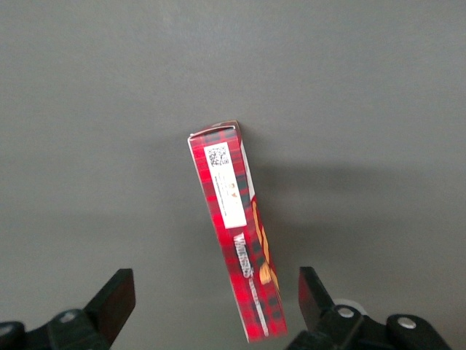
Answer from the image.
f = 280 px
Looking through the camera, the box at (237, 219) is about twenty-four centimetres away.
